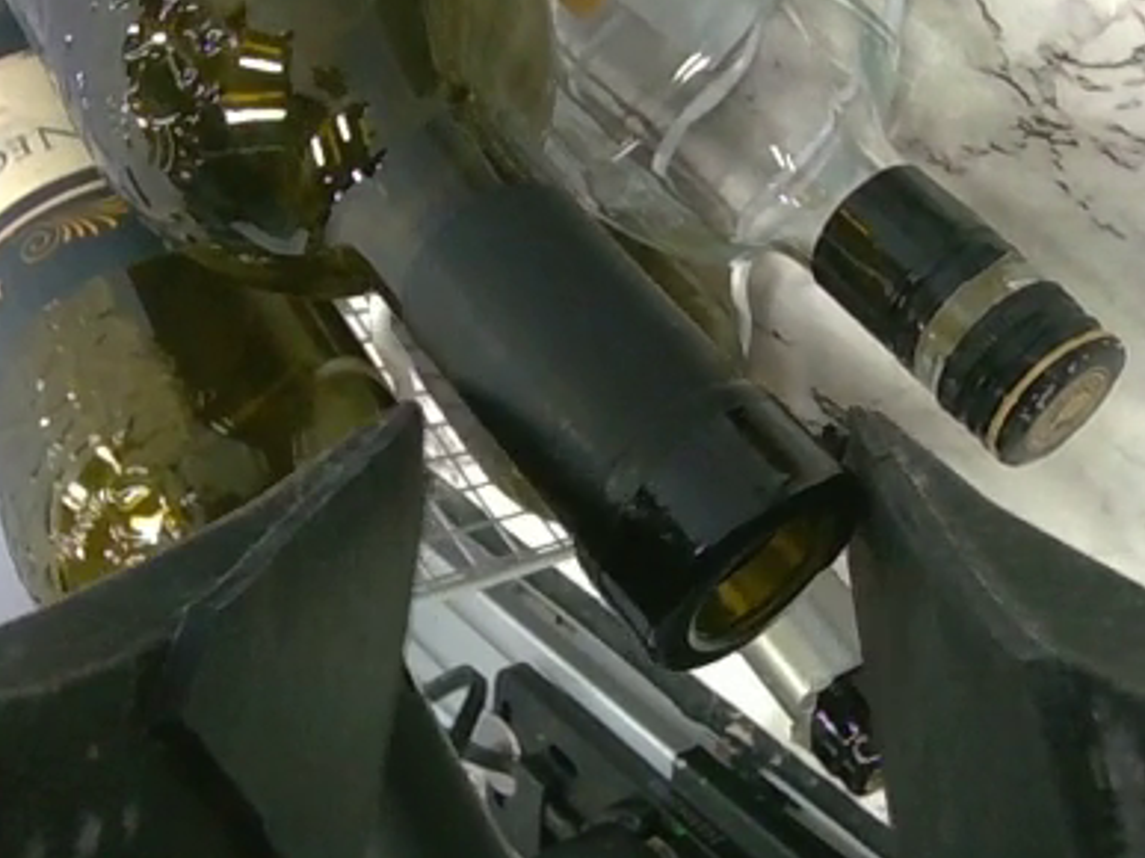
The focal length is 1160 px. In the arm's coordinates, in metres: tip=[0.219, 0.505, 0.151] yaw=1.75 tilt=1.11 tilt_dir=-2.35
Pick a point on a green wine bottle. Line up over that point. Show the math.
Green wine bottle: at (143, 389)
Going straight down, the gripper lands at: (966, 390)
Error right in the image ~ -0.102 m
Error up in the image ~ 0.001 m
Image right, in the arm's axes = (cos(yaw), sin(yaw)) = (cos(1.75), sin(1.75)) = (-0.178, 0.984)
Image up, in the arm's axes = (-sin(yaw), cos(yaw)) = (-0.984, -0.178)
Move = error right * image right + error up * image up = -0.102 * (-0.178, 0.984) + 0.001 * (-0.984, -0.178) = (0.017, -0.101) m
New position = tip + move = (0.219, 0.505) + (0.017, -0.101) = (0.236, 0.404) m
Length of the move = sqrt(0.017**2 + (-0.101)**2) = 0.102 m
Lined up already (within 0.02 m)? 0.102 >= 0.02, so no
